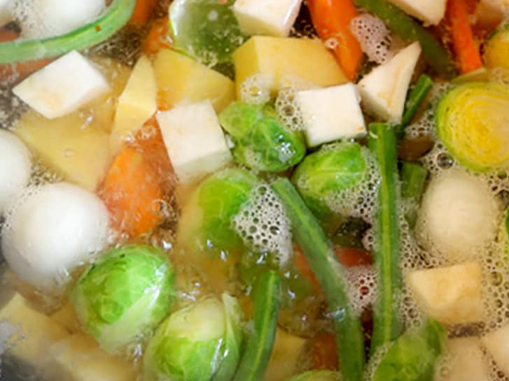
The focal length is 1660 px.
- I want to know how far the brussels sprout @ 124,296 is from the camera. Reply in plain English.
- The z-distance from the camera to the brussels sprout @ 124,296 is 48.7 cm.
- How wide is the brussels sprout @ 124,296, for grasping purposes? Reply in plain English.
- The true width of the brussels sprout @ 124,296 is 3.2 cm.
